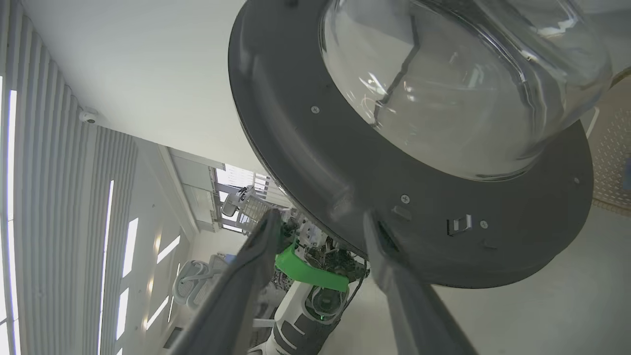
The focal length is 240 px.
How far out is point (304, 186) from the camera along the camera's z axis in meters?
0.15
